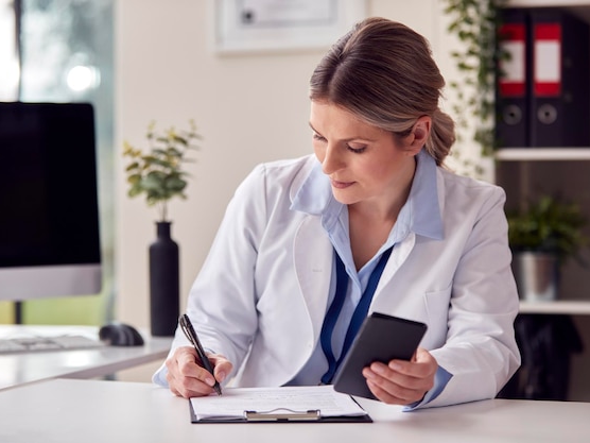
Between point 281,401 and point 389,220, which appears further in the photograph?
point 389,220

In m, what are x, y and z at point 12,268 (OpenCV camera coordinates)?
(-0.62, 0.10, 2.22)

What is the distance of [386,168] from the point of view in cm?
174

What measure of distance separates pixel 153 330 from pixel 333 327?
2.29ft

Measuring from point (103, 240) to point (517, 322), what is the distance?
5.09ft

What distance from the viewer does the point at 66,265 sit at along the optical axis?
228 cm

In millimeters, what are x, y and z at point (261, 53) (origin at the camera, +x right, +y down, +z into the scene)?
(-99, -498, 2985)

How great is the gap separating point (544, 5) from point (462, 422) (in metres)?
1.52

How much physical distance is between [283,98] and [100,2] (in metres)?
0.95

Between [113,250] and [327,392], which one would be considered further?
[113,250]

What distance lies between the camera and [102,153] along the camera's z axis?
3514 millimetres

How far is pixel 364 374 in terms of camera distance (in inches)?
55.1

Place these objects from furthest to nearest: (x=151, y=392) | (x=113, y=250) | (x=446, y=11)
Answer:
(x=113, y=250) > (x=446, y=11) > (x=151, y=392)

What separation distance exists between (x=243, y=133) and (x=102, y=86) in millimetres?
761

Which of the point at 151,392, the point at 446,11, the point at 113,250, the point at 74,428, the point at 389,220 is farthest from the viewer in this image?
the point at 113,250

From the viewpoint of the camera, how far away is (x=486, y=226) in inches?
72.0

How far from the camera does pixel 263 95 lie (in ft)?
9.85

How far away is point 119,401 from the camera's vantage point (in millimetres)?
1522

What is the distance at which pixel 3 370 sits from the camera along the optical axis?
6.24 ft

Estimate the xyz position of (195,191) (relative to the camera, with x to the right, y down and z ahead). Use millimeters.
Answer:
(-301, -90, 3048)

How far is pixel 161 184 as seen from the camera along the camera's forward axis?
2.46 m

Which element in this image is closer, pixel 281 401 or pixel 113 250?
pixel 281 401

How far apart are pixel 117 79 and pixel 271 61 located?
524 mm
